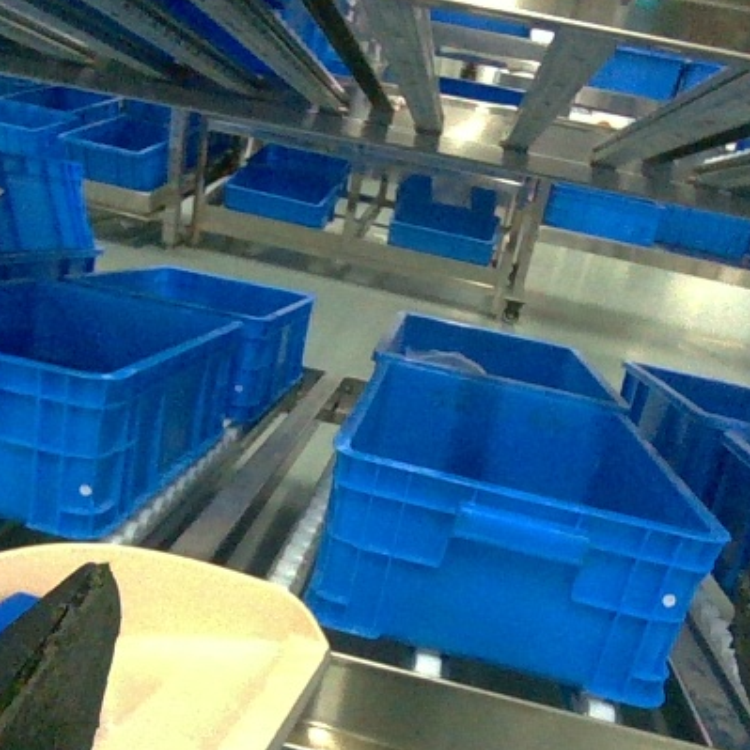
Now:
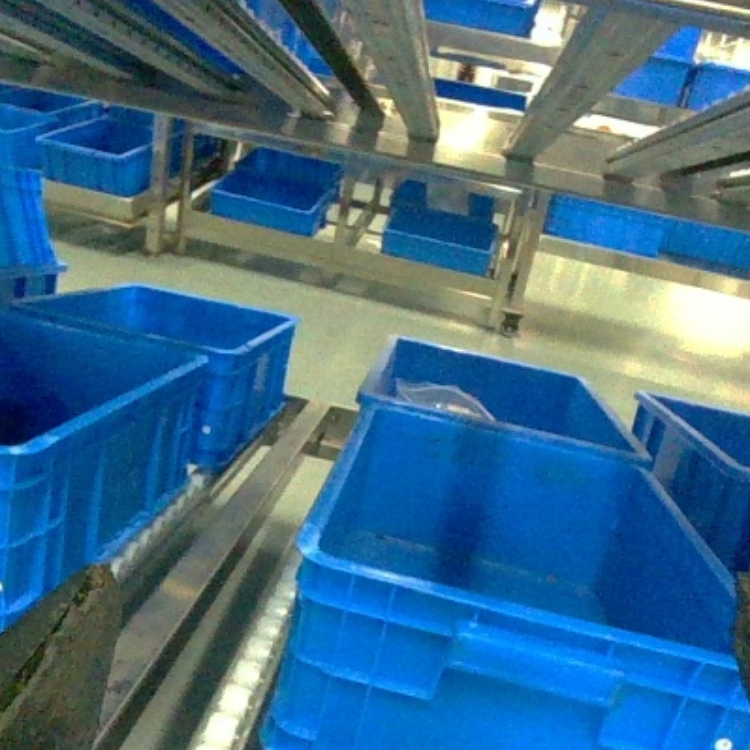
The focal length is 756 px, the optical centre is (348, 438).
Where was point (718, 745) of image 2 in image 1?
[665, 600]
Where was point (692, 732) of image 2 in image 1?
[644, 588]
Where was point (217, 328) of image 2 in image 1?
[243, 304]
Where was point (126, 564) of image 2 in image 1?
[178, 494]
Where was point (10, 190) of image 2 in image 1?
[56, 181]
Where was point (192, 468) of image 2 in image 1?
[227, 422]
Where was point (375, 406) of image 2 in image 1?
[388, 362]
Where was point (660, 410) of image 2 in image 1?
[644, 375]
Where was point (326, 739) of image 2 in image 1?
[356, 603]
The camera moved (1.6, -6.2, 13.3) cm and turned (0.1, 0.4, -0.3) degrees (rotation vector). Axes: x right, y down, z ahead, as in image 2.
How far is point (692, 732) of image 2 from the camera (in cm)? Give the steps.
Same point in image 1: (644, 588)
Lens distortion: small
Without the rotation = (644, 588) rotated by (-0.1, -0.4, 0.3) degrees = (637, 590)
Disparity in y = 590 − 732 = -142 px
Pixels from centre = 590 − 438 = 152 px
Depth = (focal length × move down − pixels from centre × move ahead) ÷ disparity = (756 × (-6.2) − 152 × 13.3) ÷ (-142) = (-4687.2 − 2021.6) ÷ (-142) = -6708.8 ÷ (-142) = 47.2 cm
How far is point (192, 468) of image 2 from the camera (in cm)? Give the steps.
Same point in image 1: (227, 422)
Lens distortion: small
Without the rotation = (227, 422) rotated by (-0.1, -0.4, 0.3) degrees = (222, 423)
Disparity in y = 423 − 468 = -45 px
Pixels from centre = 423 − 438 = -15 px
Depth = (focal length × move down − pixels from centre × move ahead) ÷ disparity = (756 × (-6.2) − (-15) × 13.3) ÷ (-45) = (-4687.2 − (-199.5)) ÷ (-45) = -4487.7 ÷ (-45) = 99.7 cm
